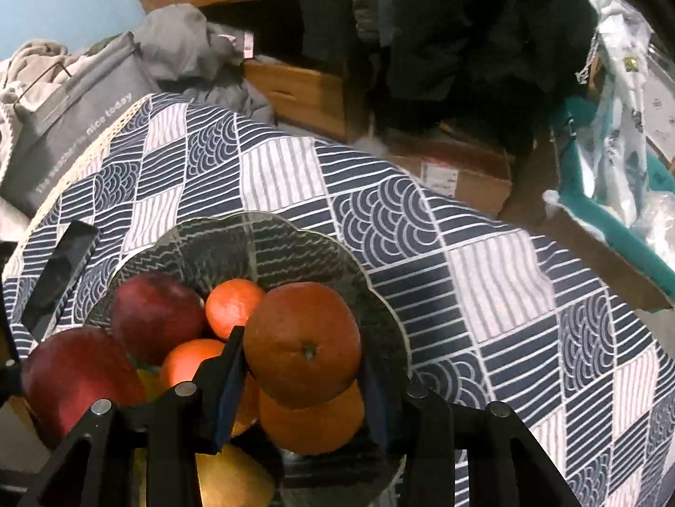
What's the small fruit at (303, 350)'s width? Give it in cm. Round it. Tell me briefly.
Roughly 4 centimetres.
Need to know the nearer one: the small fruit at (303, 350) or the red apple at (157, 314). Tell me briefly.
Going with the small fruit.
